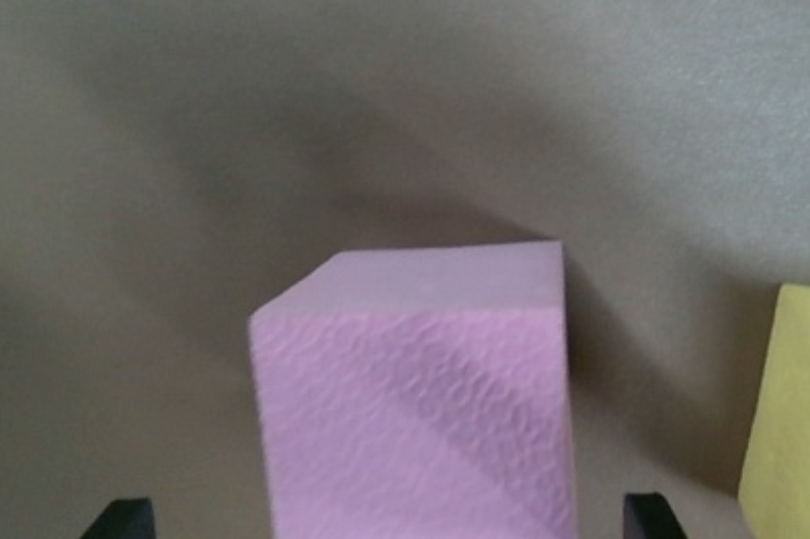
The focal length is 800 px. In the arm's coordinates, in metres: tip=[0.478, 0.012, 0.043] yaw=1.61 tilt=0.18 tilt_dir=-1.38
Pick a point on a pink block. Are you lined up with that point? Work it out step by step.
Pink block: at (421, 429)
Where the gripper would land: (391, 505)
Error right in the image ≈ 0.010 m
Error up in the image ≈ 0.025 m
Image right, in the arm's axes = (cos(yaw), sin(yaw)) = (cos(1.61), sin(1.61)) = (-0.039, 0.999)
Image up, in the arm's axes = (-sin(yaw), cos(yaw)) = (-0.999, -0.039)
Move = error right · image right + error up · image up = 0.010 · (-0.039, 0.999) + 0.025 · (-0.999, -0.039) = (-0.025, 0.009) m
Goal = tip + move = (0.478, 0.012) + (-0.025, 0.009) = (0.453, 0.021) m
Distance to move = √((-0.025)² + 0.009²) = 0.027 m
Lined up (within 0.02 m)? 0.027 ≥ 0.02, so no
